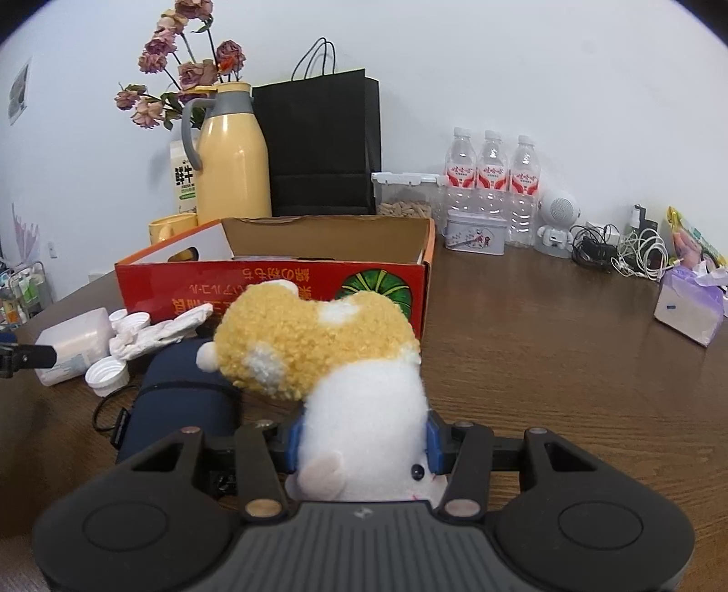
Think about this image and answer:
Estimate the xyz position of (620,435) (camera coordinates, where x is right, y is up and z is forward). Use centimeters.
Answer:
(17.8, -7.4, 17.8)

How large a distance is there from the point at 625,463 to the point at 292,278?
0.904 ft

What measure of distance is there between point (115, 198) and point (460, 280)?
1.142 meters

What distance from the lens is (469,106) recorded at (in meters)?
0.547

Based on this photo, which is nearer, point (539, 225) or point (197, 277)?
point (197, 277)

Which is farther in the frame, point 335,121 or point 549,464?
point 335,121

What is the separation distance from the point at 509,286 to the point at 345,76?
45.8 cm

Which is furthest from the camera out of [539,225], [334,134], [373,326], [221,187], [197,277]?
[539,225]

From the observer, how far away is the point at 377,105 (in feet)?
1.844

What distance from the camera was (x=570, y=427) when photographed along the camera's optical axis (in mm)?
191

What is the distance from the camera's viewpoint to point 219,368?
0.141m

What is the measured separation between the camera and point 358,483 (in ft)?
0.300

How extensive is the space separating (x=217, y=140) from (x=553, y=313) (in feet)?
1.834

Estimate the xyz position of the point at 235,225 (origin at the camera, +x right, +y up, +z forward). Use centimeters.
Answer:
(-20.3, 16.2, 48.8)

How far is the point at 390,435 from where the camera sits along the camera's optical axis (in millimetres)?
103

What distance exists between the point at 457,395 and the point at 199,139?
56.1 cm

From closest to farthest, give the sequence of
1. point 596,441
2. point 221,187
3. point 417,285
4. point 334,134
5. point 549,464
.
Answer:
point 549,464, point 596,441, point 417,285, point 221,187, point 334,134

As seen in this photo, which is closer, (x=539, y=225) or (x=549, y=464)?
(x=549, y=464)

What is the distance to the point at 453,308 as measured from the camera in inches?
13.96

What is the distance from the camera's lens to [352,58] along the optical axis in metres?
0.548

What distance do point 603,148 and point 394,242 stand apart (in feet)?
1.711

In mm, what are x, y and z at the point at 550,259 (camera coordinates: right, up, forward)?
(343, 127, 549)

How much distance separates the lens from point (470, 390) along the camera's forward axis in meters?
0.232
